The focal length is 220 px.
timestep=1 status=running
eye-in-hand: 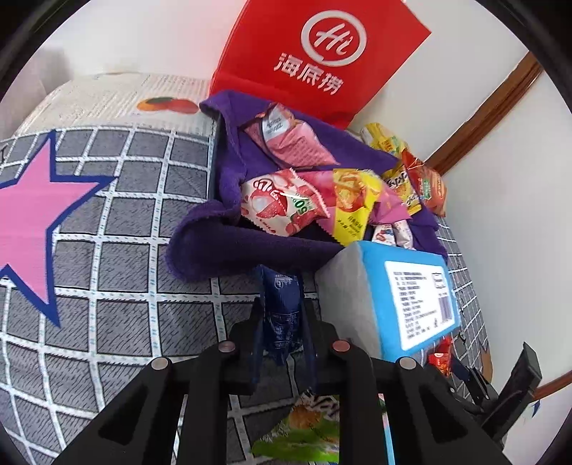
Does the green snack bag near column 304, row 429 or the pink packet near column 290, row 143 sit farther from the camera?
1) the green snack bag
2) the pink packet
2
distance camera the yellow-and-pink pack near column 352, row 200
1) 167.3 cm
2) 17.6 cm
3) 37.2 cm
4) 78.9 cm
2
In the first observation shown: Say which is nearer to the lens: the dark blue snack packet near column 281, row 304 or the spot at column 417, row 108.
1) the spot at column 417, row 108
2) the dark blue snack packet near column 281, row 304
2
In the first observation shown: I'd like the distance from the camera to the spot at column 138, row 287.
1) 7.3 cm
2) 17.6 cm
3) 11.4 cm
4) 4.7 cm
3
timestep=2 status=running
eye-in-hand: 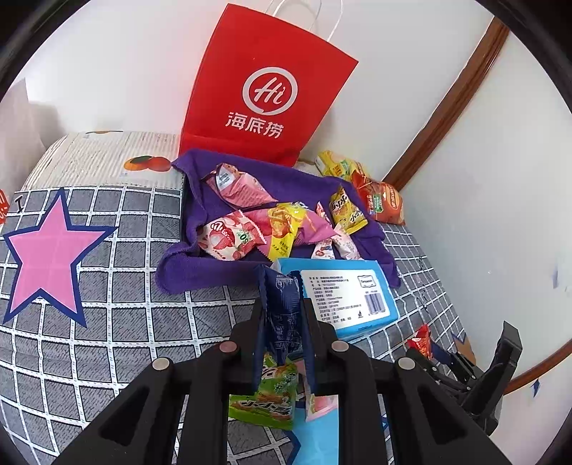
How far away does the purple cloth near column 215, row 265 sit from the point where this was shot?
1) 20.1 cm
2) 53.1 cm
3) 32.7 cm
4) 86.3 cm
1
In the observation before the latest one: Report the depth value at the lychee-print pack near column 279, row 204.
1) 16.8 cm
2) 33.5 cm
1
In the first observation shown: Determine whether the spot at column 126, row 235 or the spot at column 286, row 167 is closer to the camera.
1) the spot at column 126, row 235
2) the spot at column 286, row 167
1
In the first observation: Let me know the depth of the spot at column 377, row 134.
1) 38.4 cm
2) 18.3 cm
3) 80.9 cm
1
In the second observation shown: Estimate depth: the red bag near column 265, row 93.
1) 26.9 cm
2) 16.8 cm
1
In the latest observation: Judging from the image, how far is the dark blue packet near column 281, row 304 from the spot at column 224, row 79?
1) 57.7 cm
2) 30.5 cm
2
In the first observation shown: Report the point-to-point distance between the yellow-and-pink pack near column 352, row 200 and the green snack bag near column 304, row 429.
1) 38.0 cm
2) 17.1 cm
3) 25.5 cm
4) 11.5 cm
2
